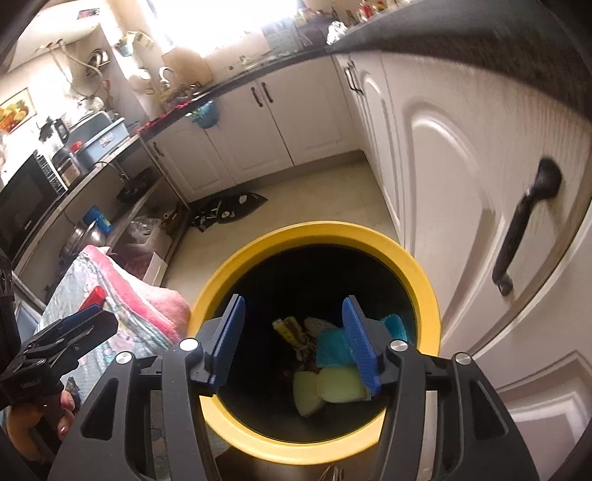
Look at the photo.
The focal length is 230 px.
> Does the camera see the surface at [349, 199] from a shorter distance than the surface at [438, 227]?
No.
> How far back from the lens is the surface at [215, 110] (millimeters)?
About 1079 millimetres.
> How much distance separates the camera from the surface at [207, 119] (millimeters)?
About 1081 millimetres.
